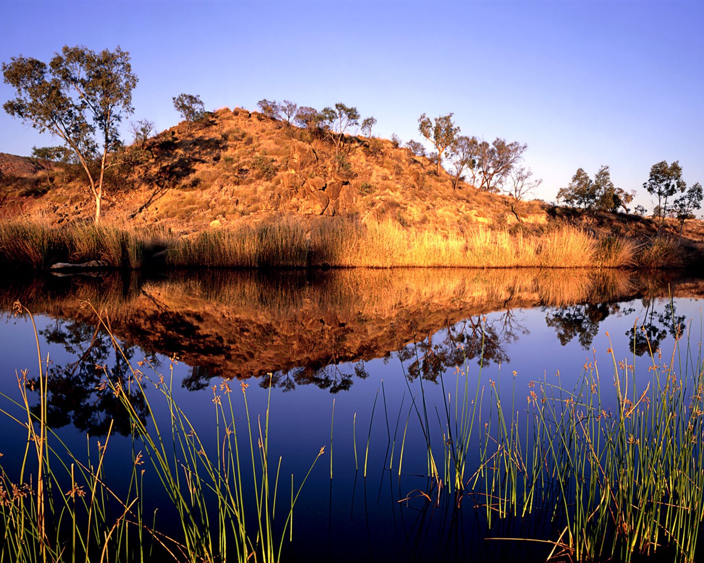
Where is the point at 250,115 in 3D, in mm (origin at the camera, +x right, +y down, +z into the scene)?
(-8101, -13238, 38344)

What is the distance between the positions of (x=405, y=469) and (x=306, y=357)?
6.23 ft

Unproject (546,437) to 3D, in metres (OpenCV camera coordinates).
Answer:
(0.96, 0.77, 2.37)

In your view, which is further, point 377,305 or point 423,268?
point 423,268

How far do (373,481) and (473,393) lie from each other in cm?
124

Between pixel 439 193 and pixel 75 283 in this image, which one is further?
pixel 439 193

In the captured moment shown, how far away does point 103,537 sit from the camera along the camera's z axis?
1587 mm

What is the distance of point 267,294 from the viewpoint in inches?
288

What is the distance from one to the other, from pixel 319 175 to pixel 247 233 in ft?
51.9

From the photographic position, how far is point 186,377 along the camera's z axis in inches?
129

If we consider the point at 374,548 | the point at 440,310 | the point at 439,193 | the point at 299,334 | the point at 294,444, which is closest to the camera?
the point at 374,548

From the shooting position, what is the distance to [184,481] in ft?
6.29

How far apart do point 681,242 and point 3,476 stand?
86.0 ft

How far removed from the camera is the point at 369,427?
8.09 feet

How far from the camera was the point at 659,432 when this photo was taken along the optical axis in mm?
2314

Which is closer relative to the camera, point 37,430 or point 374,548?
point 374,548

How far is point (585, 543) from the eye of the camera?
1.56 meters

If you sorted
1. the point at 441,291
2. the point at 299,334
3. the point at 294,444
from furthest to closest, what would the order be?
the point at 441,291, the point at 299,334, the point at 294,444

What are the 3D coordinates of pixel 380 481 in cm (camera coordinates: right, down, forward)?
(12, 81, 194)

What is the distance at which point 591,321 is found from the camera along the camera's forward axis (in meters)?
5.77

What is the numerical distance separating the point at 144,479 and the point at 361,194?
26.2m

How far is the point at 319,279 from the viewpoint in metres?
9.95

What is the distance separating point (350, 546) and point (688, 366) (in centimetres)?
340
